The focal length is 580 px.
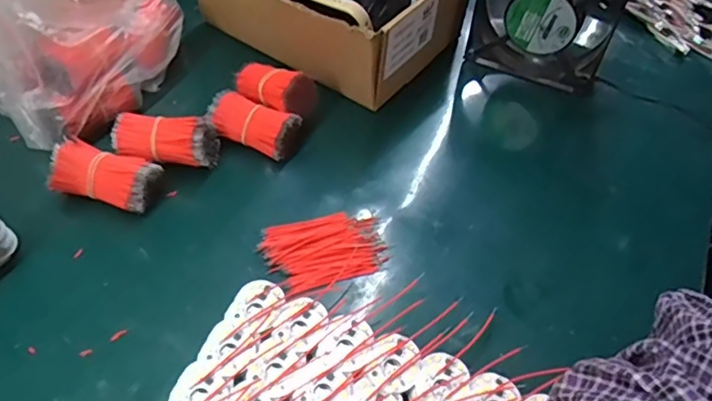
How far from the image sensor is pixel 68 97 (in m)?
0.44

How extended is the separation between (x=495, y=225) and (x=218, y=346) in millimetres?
214

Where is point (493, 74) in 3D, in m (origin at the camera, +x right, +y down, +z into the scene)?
(0.134, -0.123, 0.566)

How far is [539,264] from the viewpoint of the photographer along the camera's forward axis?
410 mm

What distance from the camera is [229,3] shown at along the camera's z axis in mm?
529

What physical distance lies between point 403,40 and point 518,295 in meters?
0.23

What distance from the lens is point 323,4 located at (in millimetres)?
455

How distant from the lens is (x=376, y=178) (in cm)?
46.2

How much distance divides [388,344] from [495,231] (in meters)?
0.13

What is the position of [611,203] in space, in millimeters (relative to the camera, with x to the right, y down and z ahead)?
(201, 2, 458)

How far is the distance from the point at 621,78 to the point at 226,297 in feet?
1.39

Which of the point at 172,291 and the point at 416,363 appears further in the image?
the point at 172,291

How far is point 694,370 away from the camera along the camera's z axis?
0.944 ft

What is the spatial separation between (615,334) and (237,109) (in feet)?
1.05

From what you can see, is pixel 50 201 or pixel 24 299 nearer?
pixel 24 299

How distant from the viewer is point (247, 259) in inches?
15.75

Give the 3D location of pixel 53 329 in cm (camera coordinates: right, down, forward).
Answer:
(-18.8, 8.0, 36.3)

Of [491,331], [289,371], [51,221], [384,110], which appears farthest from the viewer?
[384,110]

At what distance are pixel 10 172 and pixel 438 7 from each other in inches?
14.58

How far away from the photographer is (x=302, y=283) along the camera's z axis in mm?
386

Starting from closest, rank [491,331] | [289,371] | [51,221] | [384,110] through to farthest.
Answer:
1. [289,371]
2. [491,331]
3. [51,221]
4. [384,110]

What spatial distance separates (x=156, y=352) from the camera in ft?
1.17
